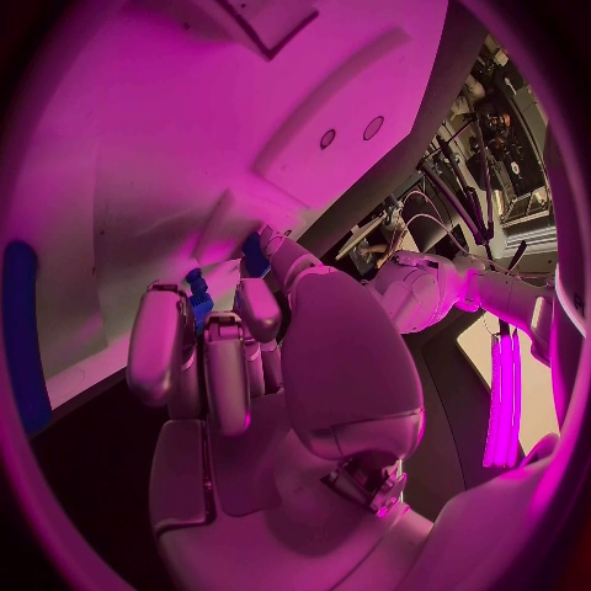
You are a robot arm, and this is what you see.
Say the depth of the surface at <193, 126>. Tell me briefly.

4.2 cm.

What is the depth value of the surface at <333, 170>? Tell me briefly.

Depth: 12.4 cm.

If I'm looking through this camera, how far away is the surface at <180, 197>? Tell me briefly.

Roughly 6.3 cm from the viewpoint.

